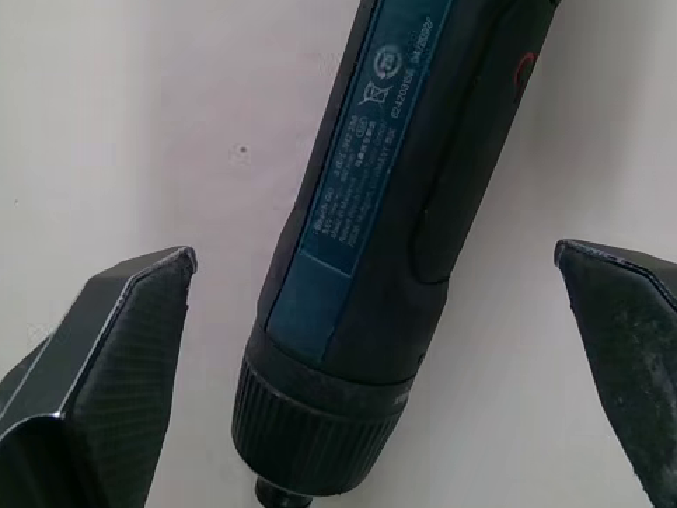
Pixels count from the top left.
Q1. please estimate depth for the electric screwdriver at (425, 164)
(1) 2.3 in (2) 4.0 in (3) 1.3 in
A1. 2

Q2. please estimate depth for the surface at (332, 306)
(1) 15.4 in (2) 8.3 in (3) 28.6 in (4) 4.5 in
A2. 4

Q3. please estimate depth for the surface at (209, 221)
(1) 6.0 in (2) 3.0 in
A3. 1

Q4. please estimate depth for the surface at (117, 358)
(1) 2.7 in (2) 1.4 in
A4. 1

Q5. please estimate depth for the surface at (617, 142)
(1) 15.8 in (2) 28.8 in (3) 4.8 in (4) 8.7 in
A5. 3

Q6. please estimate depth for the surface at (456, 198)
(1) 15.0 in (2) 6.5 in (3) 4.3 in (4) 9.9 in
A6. 3

